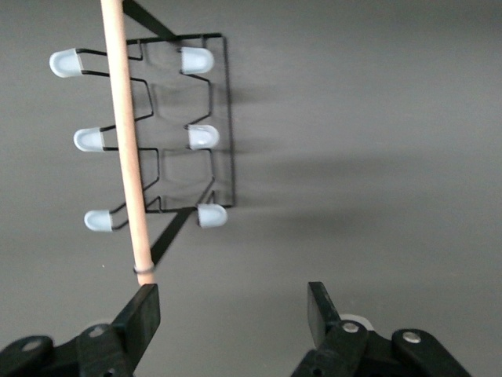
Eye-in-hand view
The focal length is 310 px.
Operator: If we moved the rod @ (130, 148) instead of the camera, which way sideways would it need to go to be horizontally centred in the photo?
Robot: right
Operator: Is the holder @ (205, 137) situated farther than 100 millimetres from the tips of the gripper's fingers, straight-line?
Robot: yes
